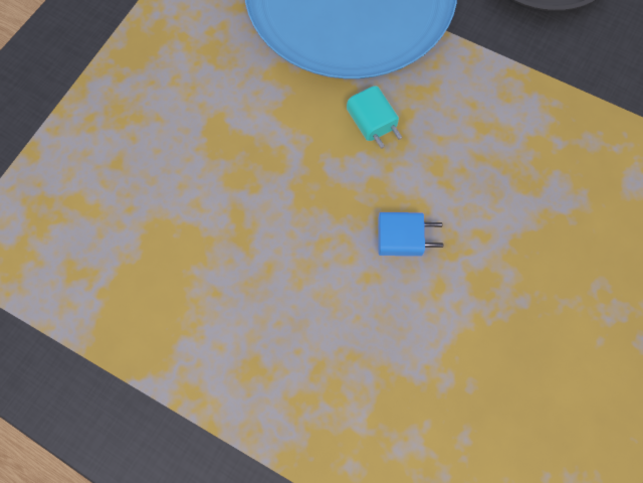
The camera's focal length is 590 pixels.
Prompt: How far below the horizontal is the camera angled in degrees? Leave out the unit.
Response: 72

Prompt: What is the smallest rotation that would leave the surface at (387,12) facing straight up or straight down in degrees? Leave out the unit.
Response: 0

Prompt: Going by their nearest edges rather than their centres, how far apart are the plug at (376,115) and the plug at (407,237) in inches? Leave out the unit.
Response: 2.5

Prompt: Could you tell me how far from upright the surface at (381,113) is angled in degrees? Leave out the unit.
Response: 90

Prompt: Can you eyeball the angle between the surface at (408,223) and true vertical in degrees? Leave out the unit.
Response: 90

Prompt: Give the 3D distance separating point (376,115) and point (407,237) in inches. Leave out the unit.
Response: 4.7

